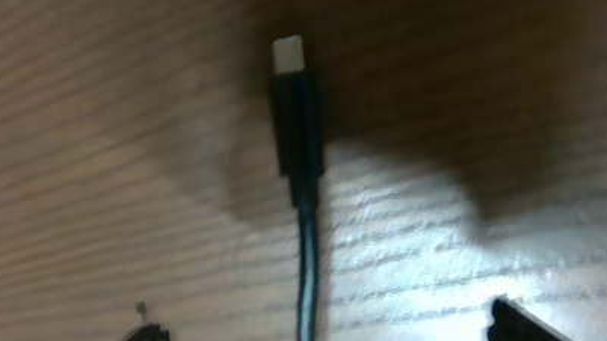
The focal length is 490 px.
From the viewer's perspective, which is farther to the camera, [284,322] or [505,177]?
[284,322]

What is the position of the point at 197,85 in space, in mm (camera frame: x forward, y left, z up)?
(116, 25, 20)

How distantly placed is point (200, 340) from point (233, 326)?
13 millimetres

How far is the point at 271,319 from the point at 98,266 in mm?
53

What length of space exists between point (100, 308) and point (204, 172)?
6.0cm

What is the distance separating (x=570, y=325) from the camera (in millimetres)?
115

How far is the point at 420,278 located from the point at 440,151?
33mm

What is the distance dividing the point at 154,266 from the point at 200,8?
0.234 feet

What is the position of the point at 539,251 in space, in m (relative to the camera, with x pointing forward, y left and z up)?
(0.111, -0.054, -0.019)

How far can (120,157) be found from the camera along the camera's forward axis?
0.419 ft

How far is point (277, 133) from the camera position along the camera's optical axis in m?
0.114

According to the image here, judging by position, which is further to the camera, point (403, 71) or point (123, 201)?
point (123, 201)

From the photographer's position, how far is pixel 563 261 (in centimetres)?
11.0

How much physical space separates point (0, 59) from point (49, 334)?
87mm

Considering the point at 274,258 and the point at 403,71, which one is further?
the point at 274,258

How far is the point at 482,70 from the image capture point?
0.101 metres

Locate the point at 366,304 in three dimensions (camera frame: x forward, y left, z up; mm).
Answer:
(126, -16, -35)

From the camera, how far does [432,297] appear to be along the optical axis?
0.397 ft

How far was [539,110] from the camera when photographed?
0.101 metres

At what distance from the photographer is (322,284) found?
127 mm

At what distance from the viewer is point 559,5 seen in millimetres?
94
